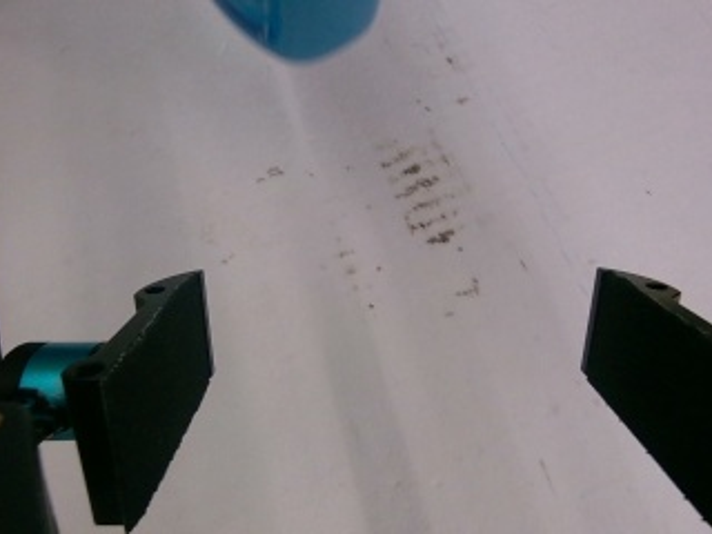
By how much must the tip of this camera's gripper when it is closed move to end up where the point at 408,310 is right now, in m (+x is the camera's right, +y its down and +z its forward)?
(0.021, 0.017, 0.146)

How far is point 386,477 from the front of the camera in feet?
0.760

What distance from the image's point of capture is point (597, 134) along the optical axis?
0.986 feet

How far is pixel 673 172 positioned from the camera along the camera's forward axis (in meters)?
0.293

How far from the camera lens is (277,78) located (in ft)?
0.999

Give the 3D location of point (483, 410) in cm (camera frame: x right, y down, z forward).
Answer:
(6.4, 7.2, 24.3)

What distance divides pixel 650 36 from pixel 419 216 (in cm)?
21.4

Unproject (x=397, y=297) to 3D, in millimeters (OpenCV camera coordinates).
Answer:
(22, 16, 261)

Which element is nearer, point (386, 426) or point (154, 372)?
point (154, 372)

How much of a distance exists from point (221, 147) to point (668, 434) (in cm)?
26.5

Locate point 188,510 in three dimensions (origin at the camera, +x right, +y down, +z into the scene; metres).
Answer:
(-0.078, 0.114, 0.223)

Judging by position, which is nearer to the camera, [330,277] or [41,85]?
[330,277]

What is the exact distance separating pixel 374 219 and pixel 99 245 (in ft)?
0.505

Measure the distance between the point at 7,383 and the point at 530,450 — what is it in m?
0.229

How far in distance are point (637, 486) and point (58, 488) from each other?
276mm

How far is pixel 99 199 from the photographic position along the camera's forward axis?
0.895ft

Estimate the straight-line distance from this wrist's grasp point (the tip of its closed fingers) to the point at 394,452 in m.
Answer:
0.149

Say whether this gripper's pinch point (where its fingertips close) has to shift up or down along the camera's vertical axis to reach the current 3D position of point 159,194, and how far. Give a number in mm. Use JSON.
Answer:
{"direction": "up", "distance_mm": 48}

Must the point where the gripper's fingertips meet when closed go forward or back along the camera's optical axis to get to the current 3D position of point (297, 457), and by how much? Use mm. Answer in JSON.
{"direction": "forward", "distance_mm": 120}

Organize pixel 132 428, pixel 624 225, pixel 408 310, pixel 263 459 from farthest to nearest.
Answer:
pixel 624 225 → pixel 408 310 → pixel 263 459 → pixel 132 428

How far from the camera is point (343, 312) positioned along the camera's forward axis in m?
0.257

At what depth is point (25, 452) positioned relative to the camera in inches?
2.05

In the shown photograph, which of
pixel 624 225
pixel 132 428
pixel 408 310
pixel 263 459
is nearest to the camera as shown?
pixel 132 428

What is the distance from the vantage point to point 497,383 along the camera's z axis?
24.8 centimetres

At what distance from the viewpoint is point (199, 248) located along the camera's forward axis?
10.45 inches

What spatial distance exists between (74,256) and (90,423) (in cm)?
23.5
